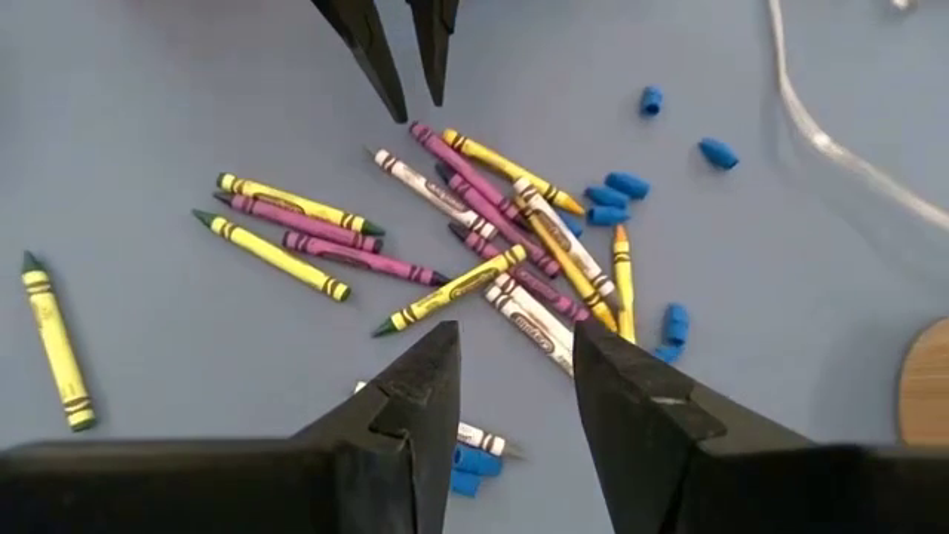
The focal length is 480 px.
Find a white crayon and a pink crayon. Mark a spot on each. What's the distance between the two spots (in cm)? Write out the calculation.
White crayon: at (393, 165), depth: about 26.7 cm
Pink crayon: at (298, 242), depth: about 25.0 cm
Difference across the image: about 6.4 cm
Depth difference = 26.7 - 25.0 = 1.7 cm
Straight-line distance = sqrt(difference across the image^2 + depth difference^2) = sqrt(6.4^2 + 1.7^2) = 6.6 cm
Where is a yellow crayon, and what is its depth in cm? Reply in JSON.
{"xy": [77, 402], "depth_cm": 21.9}
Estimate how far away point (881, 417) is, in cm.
26.6
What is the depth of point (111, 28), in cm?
27.8
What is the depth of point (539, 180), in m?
0.276
